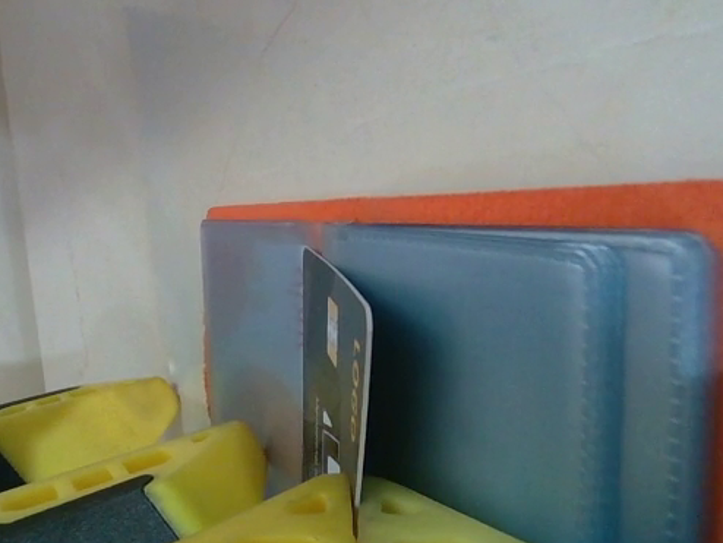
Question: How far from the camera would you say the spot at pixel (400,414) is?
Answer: approx. 0.096 m

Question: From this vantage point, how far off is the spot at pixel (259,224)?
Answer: approx. 0.140 m

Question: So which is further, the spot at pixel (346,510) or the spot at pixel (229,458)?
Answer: the spot at pixel (229,458)

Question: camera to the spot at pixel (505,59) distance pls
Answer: approx. 0.083 m

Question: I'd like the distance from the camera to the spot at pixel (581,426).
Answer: approx. 0.066 m

